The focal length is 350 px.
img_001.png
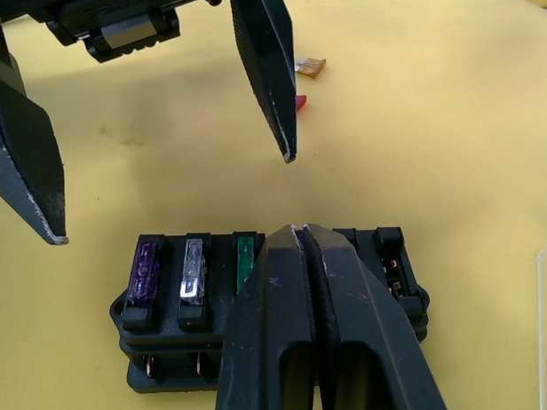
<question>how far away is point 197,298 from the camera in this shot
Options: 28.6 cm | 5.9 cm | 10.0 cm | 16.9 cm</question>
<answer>10.0 cm</answer>
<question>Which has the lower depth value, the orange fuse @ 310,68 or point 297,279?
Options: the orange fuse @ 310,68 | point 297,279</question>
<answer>point 297,279</answer>
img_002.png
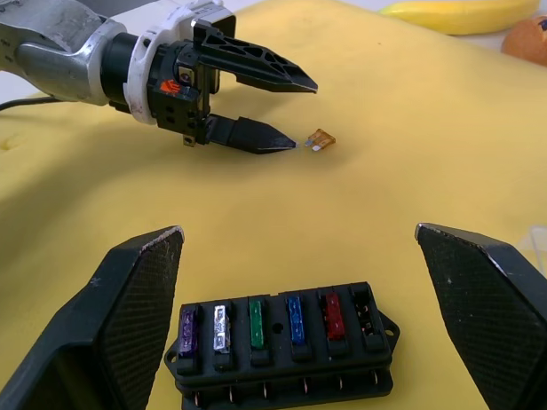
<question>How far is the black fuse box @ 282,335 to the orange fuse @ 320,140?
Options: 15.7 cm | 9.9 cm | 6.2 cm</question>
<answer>15.7 cm</answer>
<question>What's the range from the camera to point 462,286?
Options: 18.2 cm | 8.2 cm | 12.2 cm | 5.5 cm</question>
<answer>8.2 cm</answer>
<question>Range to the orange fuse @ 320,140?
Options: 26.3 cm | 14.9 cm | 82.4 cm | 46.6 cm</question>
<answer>26.3 cm</answer>
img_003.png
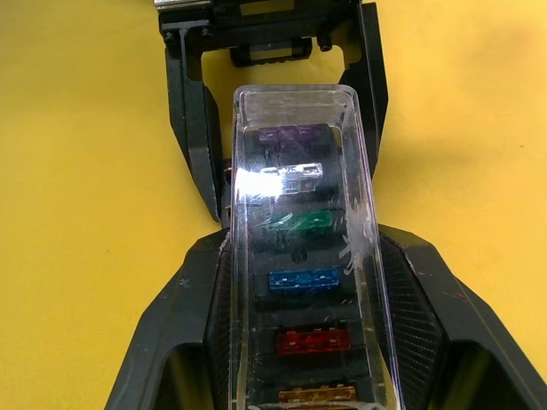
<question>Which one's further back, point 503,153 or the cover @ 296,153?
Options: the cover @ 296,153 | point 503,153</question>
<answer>point 503,153</answer>
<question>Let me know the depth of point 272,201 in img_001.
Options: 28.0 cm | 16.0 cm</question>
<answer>16.0 cm</answer>
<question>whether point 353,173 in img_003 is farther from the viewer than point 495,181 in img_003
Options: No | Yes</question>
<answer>No</answer>
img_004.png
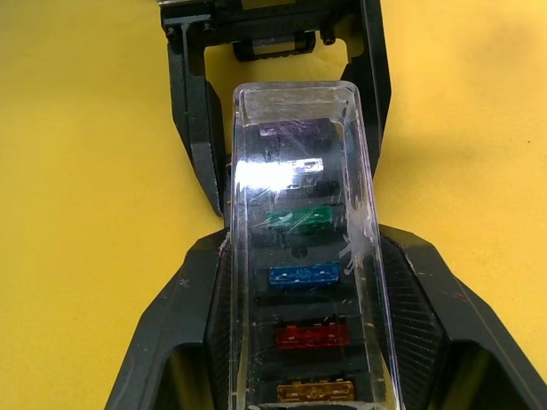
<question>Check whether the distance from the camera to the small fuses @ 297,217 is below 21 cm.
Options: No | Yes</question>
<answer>Yes</answer>
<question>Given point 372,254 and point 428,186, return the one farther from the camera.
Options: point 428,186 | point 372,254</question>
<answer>point 428,186</answer>
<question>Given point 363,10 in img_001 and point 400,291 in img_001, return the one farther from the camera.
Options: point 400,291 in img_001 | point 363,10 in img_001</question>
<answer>point 363,10 in img_001</answer>
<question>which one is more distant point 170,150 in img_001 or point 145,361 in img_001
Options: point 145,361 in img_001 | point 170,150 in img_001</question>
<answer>point 170,150 in img_001</answer>
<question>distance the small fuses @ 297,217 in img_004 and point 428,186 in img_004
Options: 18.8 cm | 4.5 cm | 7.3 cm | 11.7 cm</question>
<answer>7.3 cm</answer>
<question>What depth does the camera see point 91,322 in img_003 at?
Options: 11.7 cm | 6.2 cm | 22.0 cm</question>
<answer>11.7 cm</answer>
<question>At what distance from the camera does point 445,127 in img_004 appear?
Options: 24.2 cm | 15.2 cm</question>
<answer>15.2 cm</answer>
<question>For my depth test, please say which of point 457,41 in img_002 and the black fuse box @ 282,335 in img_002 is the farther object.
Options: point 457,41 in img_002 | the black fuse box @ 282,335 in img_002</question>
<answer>point 457,41 in img_002</answer>
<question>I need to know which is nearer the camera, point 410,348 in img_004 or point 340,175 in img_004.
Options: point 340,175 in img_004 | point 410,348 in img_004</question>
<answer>point 410,348 in img_004</answer>
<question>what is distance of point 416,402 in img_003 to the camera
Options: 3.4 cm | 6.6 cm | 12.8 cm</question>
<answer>6.6 cm</answer>
